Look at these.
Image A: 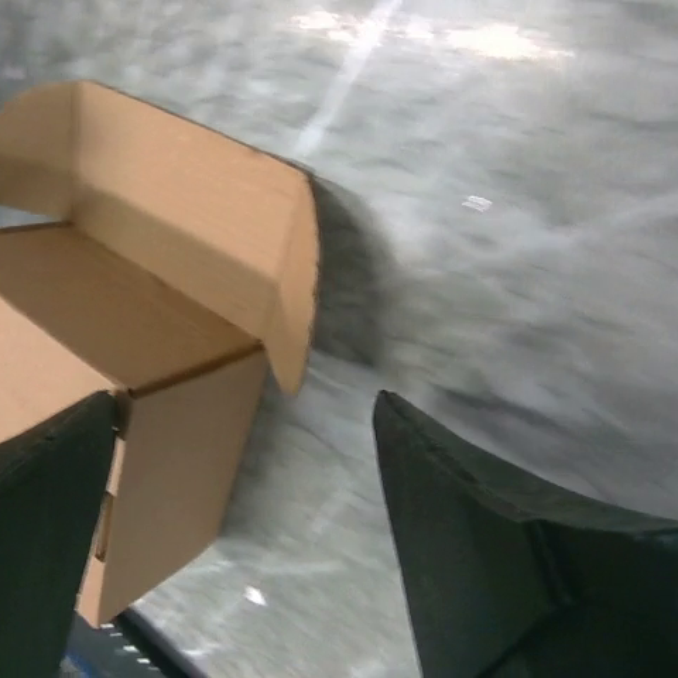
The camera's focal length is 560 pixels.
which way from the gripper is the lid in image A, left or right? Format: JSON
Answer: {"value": "left"}
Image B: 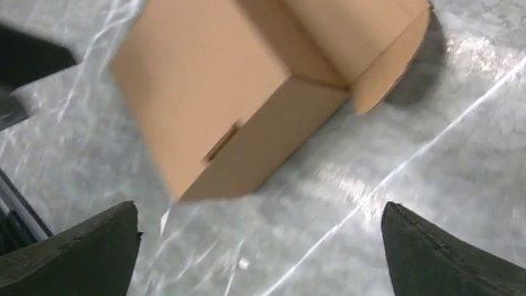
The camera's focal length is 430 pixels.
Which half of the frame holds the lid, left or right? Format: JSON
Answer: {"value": "right"}
